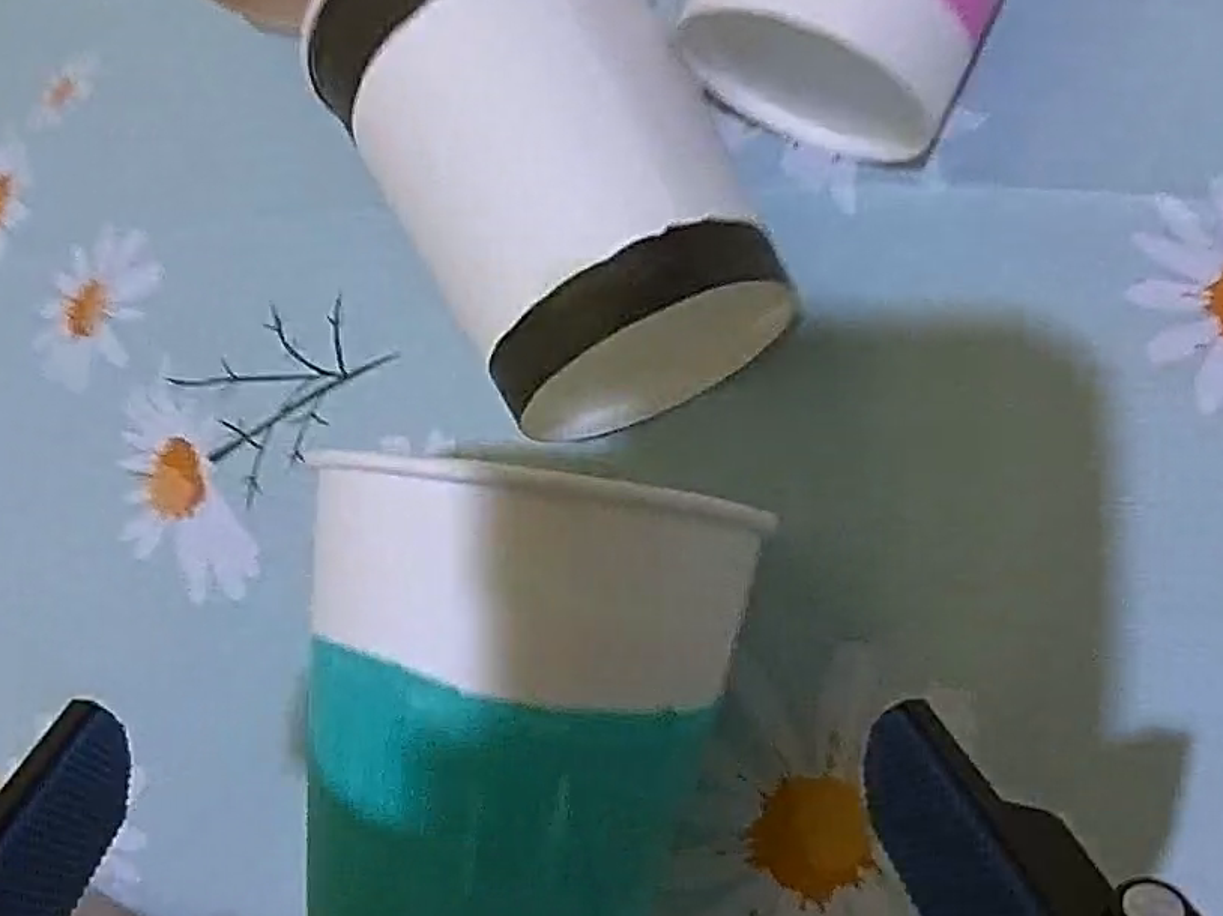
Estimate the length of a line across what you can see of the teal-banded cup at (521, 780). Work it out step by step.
Actual size: about 5.3 cm
Edges: (310, 749), (683, 805)
Apparent size = sqrt((683 - 310)^2 + (805 - 749)^2) = 377 px
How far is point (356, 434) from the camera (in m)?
0.21
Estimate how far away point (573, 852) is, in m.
0.11
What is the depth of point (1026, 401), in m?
0.15
